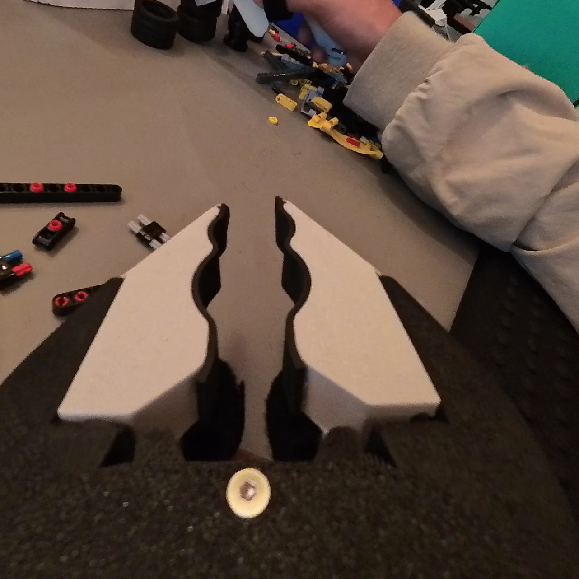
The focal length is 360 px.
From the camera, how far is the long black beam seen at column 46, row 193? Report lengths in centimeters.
about 17.7 cm
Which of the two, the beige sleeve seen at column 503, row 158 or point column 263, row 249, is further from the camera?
the beige sleeve seen at column 503, row 158
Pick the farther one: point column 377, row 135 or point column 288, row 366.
point column 377, row 135
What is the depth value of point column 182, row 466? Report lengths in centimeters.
about 5.5 cm
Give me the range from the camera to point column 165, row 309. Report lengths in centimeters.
about 8.3 cm
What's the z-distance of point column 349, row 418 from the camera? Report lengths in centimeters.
about 7.1 cm
